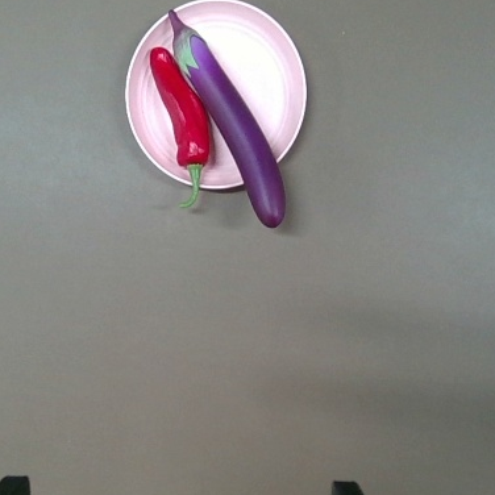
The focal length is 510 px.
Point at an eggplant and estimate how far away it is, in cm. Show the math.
Pixel: (237, 124)
Edge pixels: (214, 123), (246, 107)
Apparent span = sqrt((246 - 214)^2 + (123 - 107)^2) = 36 px
Physical span ≈ 3.7 cm
Depth = focal length * physical span / apparent span = 510 * 3.7 / 36 = 52.4 cm
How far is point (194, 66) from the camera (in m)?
0.528
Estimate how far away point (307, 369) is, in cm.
63.5
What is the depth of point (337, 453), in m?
0.652
